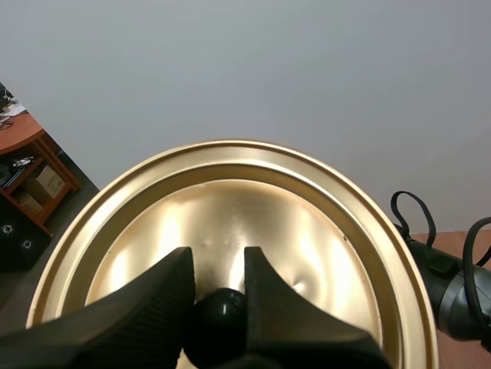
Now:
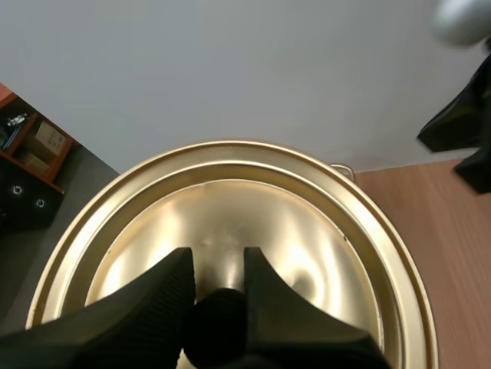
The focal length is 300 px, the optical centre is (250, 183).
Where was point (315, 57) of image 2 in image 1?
[300, 141]
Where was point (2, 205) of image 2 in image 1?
out of view
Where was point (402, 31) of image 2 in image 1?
[365, 129]
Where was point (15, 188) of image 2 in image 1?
[6, 227]
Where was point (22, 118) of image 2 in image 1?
[28, 160]
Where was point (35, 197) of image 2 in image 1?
[23, 238]
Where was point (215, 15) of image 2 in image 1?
[227, 106]
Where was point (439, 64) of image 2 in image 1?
[394, 154]
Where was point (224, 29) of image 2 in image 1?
[233, 116]
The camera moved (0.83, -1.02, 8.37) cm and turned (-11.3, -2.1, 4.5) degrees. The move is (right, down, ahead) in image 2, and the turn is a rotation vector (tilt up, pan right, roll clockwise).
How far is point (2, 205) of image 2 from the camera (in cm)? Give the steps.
Same point in image 1: out of view, so can't triangulate
Depth ≈ 144.7 cm
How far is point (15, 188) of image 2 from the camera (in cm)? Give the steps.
Same point in image 1: (6, 227)
Lens distortion: small
Corrected for the turn = (6, 227) rotated by (11.3, 2.1, -4.5) degrees = (29, 185)
Disparity in x = 29 - 15 = 14 px
Pixels from centre = 29 - 250 = -221 px
Depth = (focal length * move right - pixels from centre * move ahead) / disparity = (300 * 0.83 - (-221) * 8.37) / 14 = (249 - (-1849.77)) / 14 = 2098.77 / 14 = 149.9 cm
